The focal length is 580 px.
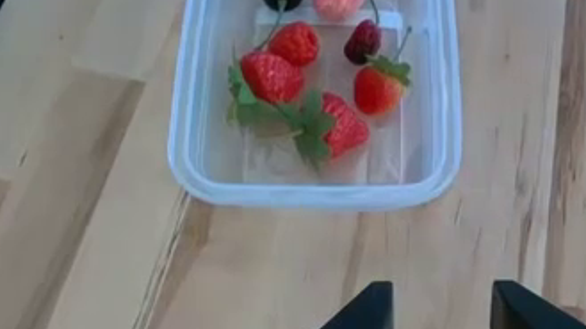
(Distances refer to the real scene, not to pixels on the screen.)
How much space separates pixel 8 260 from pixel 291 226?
0.434 ft

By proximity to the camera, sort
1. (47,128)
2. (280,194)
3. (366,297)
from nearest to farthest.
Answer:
(366,297), (280,194), (47,128)

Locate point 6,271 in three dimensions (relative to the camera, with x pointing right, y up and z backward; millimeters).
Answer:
(-131, -51, -289)

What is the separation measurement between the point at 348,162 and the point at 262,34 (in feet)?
0.293

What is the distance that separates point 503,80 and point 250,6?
0.480 ft

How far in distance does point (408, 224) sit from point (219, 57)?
13.6 cm

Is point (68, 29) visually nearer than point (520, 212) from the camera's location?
No

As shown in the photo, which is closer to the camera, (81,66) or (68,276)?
(68,276)

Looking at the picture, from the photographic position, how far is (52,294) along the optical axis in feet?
0.928

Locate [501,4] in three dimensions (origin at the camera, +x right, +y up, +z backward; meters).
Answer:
(0.119, 0.092, -0.323)

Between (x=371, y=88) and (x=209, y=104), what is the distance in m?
0.084

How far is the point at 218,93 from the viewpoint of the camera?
31.6 cm

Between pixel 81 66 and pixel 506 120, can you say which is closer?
pixel 506 120

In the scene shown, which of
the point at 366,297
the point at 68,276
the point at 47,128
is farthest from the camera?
the point at 47,128

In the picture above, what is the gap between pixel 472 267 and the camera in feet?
0.875

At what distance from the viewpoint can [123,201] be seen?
0.977 ft

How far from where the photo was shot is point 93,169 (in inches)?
12.06

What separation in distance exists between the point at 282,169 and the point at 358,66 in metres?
0.071

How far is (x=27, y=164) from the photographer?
0.311 metres

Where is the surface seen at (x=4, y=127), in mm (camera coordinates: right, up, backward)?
(-143, 18, -321)

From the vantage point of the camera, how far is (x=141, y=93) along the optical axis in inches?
12.66

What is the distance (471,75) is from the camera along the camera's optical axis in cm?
30.7

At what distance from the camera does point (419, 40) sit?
1.043 ft
